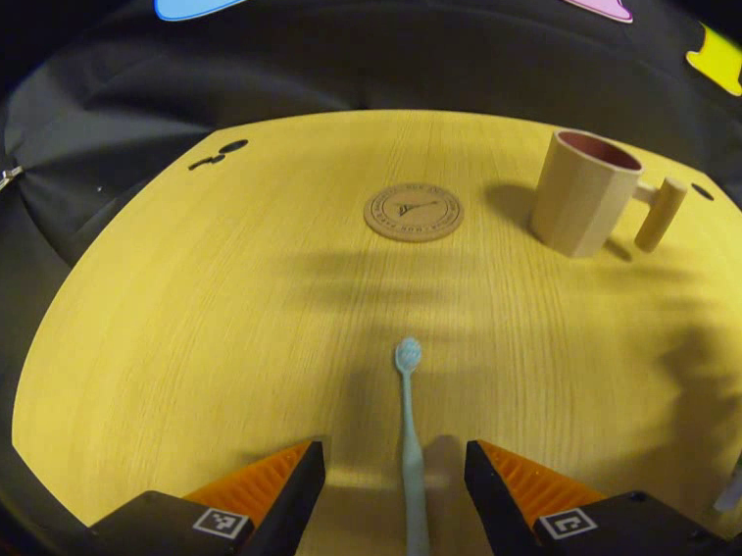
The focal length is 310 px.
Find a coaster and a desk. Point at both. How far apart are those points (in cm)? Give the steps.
Coaster: at (414, 213), depth: about 27.1 cm
Desk: at (212, 324), depth: about 21.6 cm
Difference across the image: about 19.6 cm
Depth difference = 27.1 - 21.6 = 5.5 cm
Total distance = sqrt(difference across the image^2 + depth difference^2) = sqrt(19.6^2 + 5.5^2) = 20.4 cm
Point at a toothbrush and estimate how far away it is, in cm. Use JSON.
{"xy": [412, 459], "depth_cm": 14.8}
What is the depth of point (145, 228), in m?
0.316
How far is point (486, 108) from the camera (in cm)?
42.4
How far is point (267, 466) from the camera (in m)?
0.112
